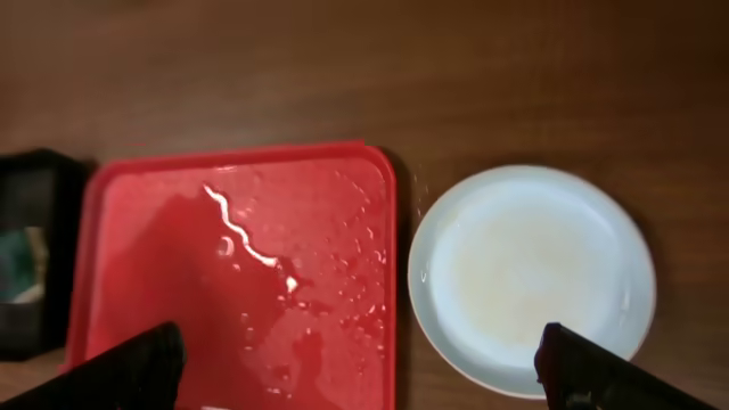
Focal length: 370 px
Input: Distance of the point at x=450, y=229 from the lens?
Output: 0.340 m
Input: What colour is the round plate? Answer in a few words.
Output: White, slightly bluish
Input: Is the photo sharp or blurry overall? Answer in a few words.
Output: Somewhat blurry
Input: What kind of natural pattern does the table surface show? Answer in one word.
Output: Woodgrain
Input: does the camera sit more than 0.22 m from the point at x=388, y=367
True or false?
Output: true
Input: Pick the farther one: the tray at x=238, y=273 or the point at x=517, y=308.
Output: the tray at x=238, y=273
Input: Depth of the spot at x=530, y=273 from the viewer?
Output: 0.321 m
